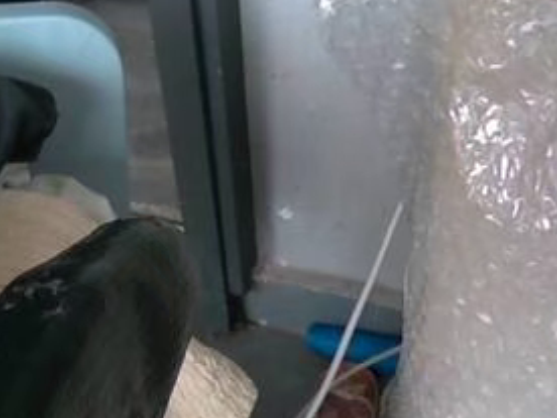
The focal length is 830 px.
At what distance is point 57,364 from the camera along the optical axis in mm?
68

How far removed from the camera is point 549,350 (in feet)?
0.815

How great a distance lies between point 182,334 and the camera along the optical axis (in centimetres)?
10.4

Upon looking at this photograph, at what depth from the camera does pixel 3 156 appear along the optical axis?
40.3cm

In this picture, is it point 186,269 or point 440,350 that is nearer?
point 186,269

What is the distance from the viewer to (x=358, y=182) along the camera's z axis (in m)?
0.962

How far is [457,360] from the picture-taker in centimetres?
28.0

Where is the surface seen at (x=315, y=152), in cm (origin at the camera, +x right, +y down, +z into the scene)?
(4.6, -6.6, 96.1)

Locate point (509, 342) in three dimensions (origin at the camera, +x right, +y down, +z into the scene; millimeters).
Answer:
(75, 43, 257)

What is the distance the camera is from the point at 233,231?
99.5 cm

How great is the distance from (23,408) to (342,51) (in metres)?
0.215

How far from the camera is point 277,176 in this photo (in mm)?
1000

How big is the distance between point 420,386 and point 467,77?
133mm

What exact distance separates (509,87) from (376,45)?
5.0 cm

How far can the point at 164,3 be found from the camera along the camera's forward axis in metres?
0.862

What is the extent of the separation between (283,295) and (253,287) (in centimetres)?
4.1

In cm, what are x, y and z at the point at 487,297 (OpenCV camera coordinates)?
(6.7, 2.9, 25.6)

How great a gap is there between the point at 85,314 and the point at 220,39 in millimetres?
833

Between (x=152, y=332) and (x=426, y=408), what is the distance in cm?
23.6
